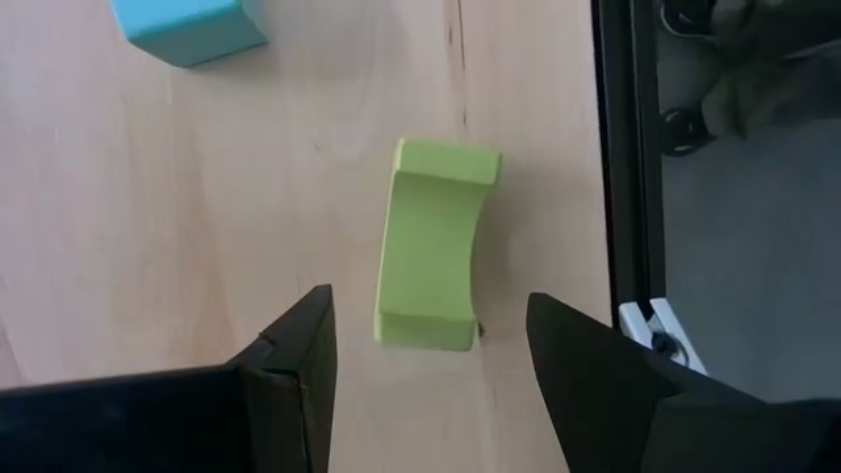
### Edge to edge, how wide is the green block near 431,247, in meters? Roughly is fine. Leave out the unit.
0.03

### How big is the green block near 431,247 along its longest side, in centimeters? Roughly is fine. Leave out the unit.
6

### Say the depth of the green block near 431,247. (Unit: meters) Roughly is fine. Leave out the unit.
0.13

